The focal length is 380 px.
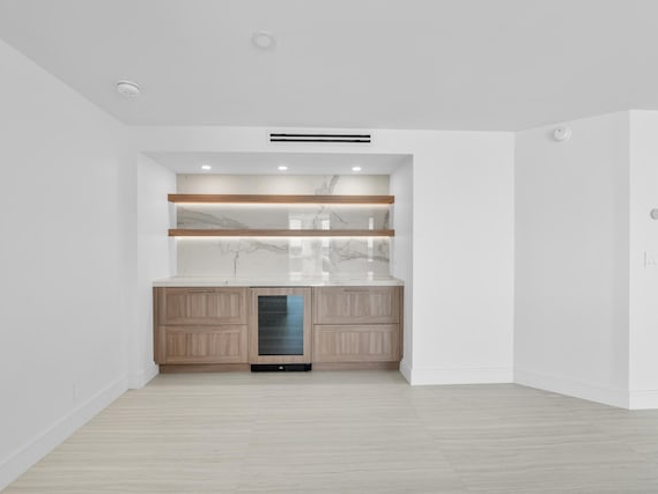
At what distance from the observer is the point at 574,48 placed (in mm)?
2196

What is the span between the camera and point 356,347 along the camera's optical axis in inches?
151

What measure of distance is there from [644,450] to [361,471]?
182 cm

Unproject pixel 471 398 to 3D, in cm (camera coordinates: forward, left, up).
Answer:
(320, -119, -127)

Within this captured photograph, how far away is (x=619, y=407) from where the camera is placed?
9.98 ft

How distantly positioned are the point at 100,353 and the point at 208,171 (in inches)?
85.0

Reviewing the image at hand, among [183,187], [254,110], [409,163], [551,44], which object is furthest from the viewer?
[183,187]

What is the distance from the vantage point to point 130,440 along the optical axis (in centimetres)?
249

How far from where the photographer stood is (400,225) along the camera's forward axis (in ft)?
13.0

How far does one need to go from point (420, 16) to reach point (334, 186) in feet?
8.51

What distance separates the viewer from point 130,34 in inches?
79.1

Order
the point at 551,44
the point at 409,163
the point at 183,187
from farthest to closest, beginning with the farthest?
the point at 183,187 > the point at 409,163 > the point at 551,44

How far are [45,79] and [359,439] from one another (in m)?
3.05

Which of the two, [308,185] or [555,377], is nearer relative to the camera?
[555,377]

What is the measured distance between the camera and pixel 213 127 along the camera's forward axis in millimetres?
3352

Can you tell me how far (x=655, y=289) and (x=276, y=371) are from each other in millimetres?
3334

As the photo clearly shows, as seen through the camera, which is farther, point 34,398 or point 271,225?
point 271,225

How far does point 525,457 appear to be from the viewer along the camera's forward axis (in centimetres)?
232

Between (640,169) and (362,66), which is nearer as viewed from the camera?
(362,66)

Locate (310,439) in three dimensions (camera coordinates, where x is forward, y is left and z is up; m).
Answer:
(2.52, 0.12, -1.28)

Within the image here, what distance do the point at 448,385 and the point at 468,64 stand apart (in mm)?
2657

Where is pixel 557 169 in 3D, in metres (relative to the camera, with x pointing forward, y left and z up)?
(3.32, -1.98, 0.67)

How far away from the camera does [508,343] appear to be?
11.7 ft
